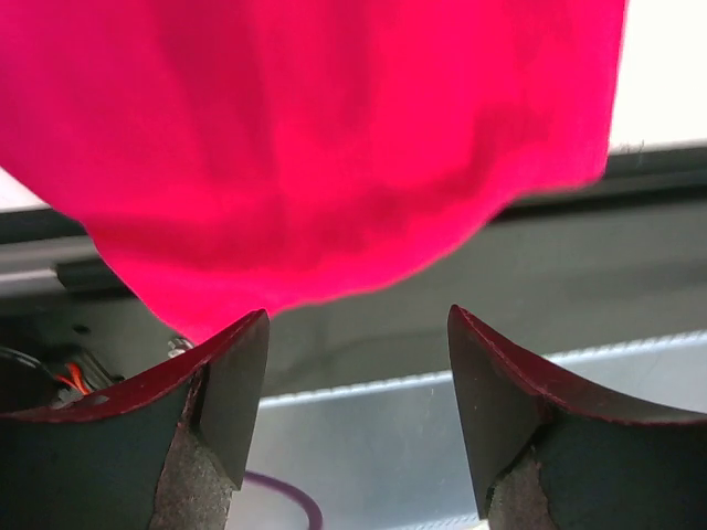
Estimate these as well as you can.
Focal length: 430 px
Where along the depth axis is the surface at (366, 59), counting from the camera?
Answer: 12.8 centimeters.
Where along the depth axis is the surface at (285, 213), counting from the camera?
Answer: 16.3 centimeters.
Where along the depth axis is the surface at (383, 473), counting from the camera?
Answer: 36.8 centimeters.
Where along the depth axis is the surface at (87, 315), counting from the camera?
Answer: 18.1 centimeters.
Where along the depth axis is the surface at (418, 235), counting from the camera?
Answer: 18.2 centimeters.
